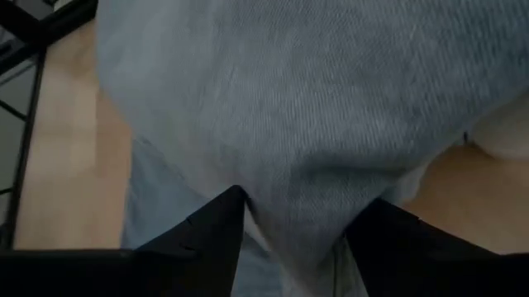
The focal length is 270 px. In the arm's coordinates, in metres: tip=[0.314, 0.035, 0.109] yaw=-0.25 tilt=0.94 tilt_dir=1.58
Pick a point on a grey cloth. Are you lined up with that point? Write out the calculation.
Grey cloth: pixel (300, 99)
Going straight down, the gripper lands at: (291, 195)
Gap right in the image ~ 0.014 m
Gap up in the image ~ 0.018 m
Image right, in the arm's axes = (cos(yaw), sin(yaw)) = (cos(-0.25), sin(-0.25)) = (0.969, -0.247)
Image up, in the arm's axes = (-sin(yaw), cos(yaw)) = (0.247, 0.969)
Move = gap right * image right + gap up * image up = 0.014 * (0.969, -0.247) + 0.018 * (0.247, 0.969) = (0.018, 0.014) m
New position = tip + move = (0.314, 0.035) + (0.018, 0.014) = (0.332, 0.049) m
Distance to move = sqrt(0.018**2 + 0.014**2) = 0.023 m
Lined up (within 0.02 m)? 0.023 >= 0.02, so no
